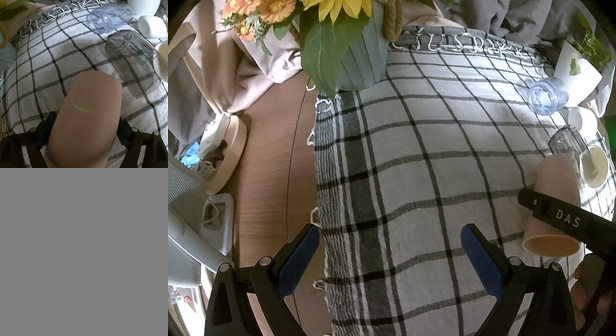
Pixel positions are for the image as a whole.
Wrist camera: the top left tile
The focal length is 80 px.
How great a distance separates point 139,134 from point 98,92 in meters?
0.060

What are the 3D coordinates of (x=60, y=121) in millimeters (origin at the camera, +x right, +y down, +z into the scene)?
(-23, 35, 73)

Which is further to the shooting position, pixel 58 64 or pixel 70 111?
pixel 58 64

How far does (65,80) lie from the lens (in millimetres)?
143

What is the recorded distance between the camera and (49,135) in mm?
70

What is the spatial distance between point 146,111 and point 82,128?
10.8cm

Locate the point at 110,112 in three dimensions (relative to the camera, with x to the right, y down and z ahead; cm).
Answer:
(2.5, 2.7, 7.4)

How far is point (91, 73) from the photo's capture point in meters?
0.093

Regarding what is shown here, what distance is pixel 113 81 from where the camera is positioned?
0.090 meters

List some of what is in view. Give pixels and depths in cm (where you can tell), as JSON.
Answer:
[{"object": "small white cup", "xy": [151, 26]}, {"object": "pink-beige cup", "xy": [84, 119], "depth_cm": 6.8}, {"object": "white pot", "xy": [143, 4]}, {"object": "clear bluish jar", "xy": [108, 18]}, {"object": "smoky clear glass", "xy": [135, 61]}]

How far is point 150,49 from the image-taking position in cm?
8.4

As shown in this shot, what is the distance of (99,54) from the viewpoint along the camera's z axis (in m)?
0.149

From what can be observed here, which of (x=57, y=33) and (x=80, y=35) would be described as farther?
(x=57, y=33)

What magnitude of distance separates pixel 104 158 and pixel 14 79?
26.0 centimetres

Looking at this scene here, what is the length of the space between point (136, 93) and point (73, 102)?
0.324 feet

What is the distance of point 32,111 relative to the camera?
5.27 inches

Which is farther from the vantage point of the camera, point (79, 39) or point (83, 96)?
point (79, 39)

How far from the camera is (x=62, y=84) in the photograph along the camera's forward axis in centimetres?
14.1
